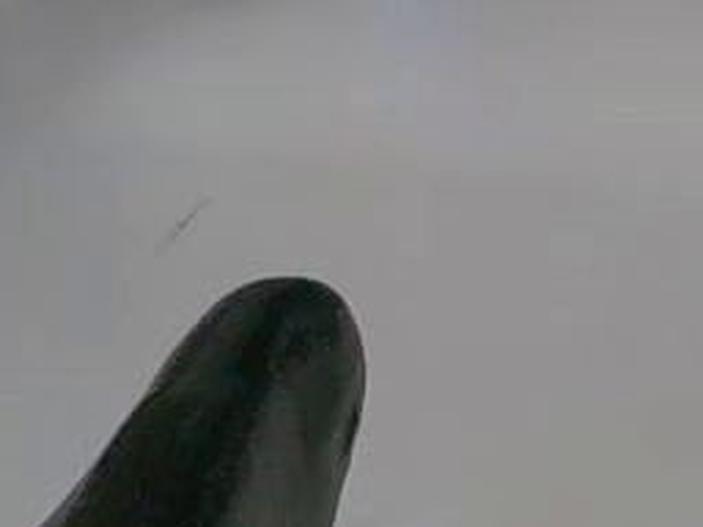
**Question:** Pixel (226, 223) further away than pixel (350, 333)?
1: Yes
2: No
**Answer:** 1

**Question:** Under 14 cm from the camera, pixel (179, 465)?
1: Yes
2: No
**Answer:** 1

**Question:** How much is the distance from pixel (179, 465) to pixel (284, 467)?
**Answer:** 1.2 cm

